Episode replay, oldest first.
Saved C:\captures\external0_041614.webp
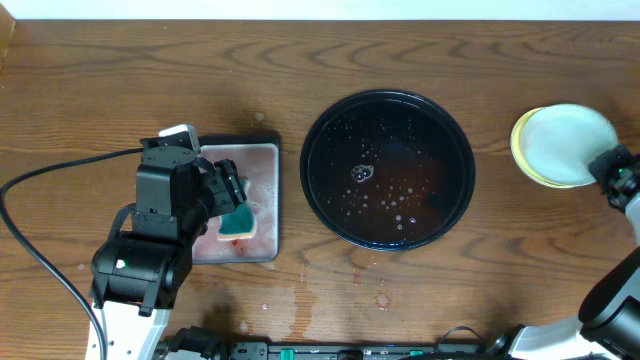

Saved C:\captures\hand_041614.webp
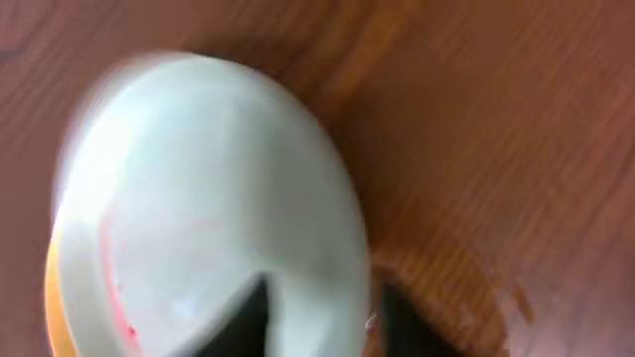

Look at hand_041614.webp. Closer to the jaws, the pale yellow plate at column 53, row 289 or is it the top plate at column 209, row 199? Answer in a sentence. Of the pale yellow plate at column 53, row 289 and the top plate at column 209, row 199, the one with less distance to the fingertips is the top plate.
